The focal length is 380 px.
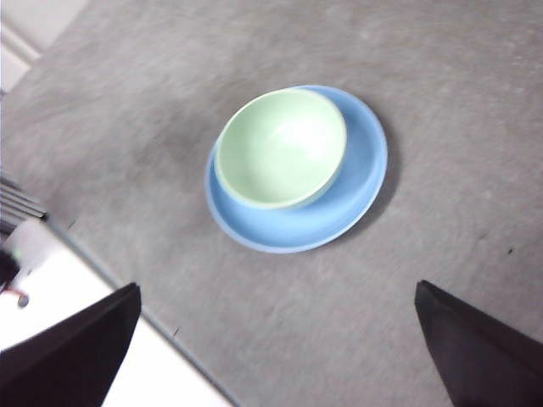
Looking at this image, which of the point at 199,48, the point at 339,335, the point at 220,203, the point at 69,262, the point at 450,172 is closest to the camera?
the point at 339,335

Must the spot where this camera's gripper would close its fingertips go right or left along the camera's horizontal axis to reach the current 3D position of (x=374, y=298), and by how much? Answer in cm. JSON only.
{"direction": "right", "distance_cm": 8.7}

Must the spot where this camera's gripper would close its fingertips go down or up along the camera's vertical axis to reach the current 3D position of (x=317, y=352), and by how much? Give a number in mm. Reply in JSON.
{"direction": "down", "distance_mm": 106}

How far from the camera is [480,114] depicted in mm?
384

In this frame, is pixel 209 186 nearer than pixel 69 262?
Yes

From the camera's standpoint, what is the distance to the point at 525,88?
1.246 ft

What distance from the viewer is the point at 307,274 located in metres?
0.379

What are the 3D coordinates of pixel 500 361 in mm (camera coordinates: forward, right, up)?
(82, 48, -34)

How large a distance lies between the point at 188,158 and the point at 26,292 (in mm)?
257

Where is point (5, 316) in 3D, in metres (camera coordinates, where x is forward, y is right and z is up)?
(0.467, -0.333, -0.140)

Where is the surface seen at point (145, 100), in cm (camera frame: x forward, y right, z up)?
(54.4, -18.8, 14.5)

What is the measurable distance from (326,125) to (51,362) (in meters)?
0.344

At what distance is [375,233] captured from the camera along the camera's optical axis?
37.2 cm

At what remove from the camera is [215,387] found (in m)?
0.363

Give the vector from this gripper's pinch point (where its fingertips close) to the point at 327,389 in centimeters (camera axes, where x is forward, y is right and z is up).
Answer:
(21.0, 4.1, -13.3)

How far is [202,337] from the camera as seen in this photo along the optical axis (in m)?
0.387

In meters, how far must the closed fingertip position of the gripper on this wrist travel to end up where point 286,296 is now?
0.261

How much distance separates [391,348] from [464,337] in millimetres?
259

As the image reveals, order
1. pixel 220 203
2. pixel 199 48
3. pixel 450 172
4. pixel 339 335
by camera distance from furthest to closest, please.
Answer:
pixel 199 48, pixel 220 203, pixel 450 172, pixel 339 335

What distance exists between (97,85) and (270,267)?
0.414 m

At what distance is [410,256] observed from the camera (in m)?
0.354

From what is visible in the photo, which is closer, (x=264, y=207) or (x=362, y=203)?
(x=264, y=207)

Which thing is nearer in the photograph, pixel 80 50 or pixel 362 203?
pixel 362 203

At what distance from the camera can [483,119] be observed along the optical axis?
382 mm

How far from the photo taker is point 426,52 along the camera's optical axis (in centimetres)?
43.2

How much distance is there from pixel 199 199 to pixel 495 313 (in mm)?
319

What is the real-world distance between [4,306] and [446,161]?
54.0 cm
